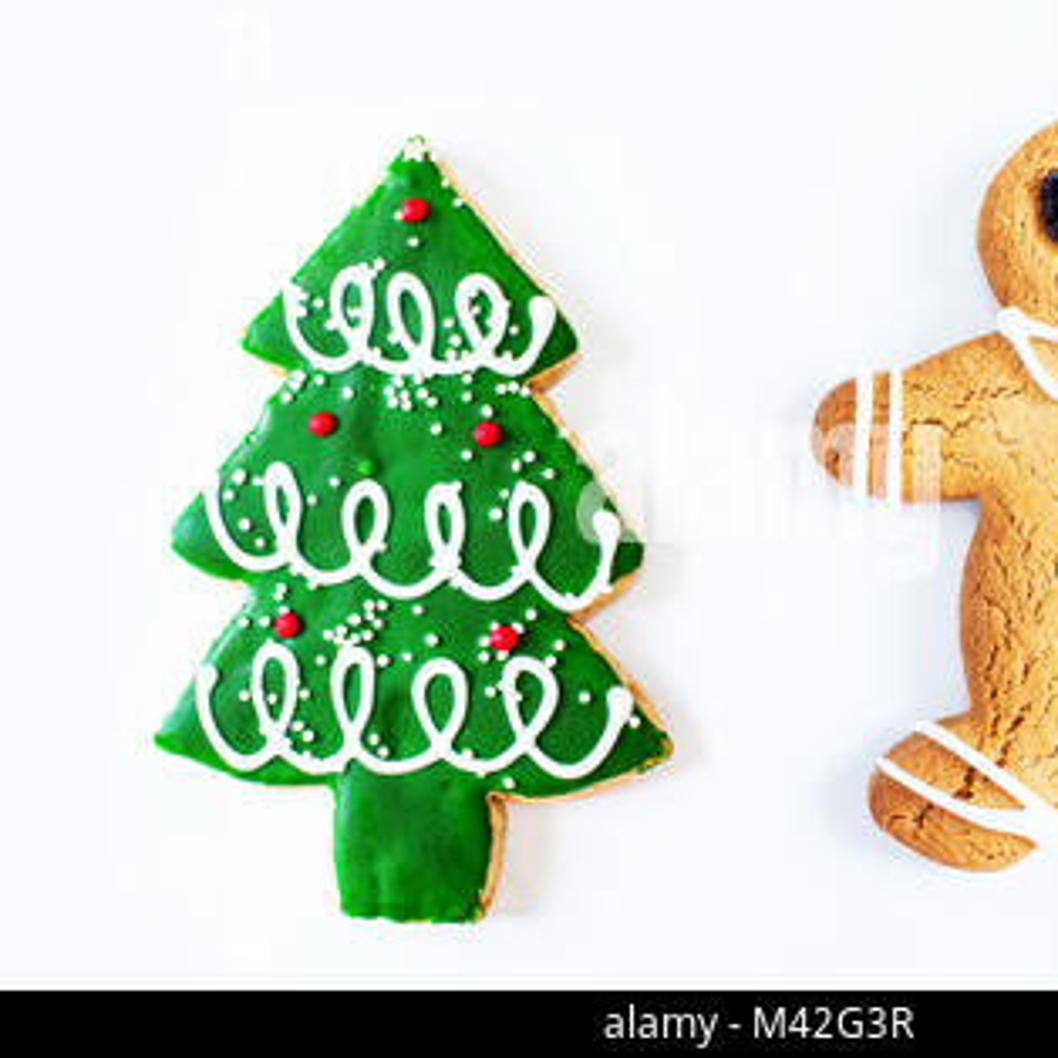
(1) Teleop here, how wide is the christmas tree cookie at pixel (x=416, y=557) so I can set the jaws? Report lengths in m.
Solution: 0.071 meters
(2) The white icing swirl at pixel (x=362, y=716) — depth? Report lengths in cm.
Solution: 30.8 centimeters
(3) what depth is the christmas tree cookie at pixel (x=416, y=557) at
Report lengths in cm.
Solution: 31.0 centimeters
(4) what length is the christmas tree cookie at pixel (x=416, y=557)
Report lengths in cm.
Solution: 12.2 centimeters
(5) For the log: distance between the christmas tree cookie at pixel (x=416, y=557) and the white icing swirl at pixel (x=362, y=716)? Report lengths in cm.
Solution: 2.7 centimeters
